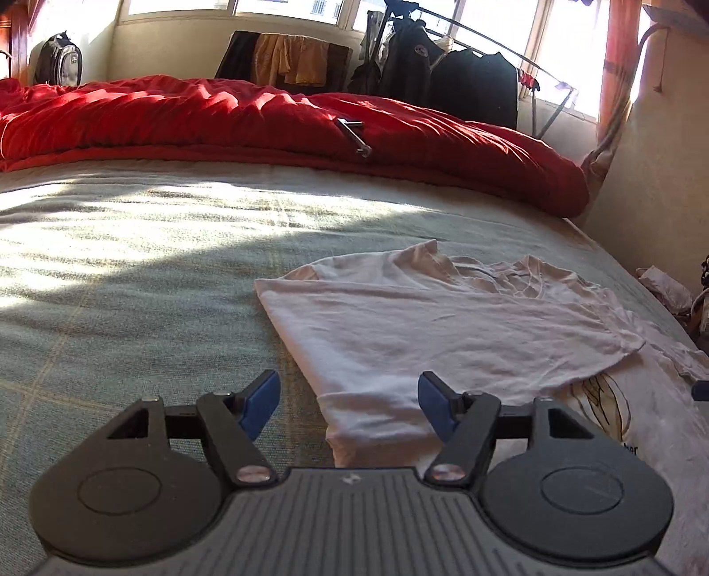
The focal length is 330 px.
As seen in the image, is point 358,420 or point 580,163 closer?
point 358,420

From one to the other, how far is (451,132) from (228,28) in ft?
6.07

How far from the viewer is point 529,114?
6.612ft

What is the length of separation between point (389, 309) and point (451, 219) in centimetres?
29.8

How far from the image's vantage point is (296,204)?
40.7 cm

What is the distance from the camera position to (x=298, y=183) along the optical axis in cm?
47.7

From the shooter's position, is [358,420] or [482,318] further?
[482,318]

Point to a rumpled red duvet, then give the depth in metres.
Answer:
(265, 120), 0.526 metres

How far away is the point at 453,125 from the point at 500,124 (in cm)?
106.7

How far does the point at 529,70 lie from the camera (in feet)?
6.00

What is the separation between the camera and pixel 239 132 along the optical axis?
516 millimetres

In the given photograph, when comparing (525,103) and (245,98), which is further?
(525,103)

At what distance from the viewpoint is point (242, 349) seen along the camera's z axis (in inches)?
7.73

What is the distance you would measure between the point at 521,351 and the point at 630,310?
39.2 centimetres

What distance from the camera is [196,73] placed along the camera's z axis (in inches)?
61.29

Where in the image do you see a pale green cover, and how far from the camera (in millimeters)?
(132,275), 226 millimeters

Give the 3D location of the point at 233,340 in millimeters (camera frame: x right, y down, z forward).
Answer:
(-74, 26, 202)

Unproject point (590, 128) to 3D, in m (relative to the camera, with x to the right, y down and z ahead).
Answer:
(1.553, -1.108, 1.498)

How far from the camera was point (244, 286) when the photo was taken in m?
0.25
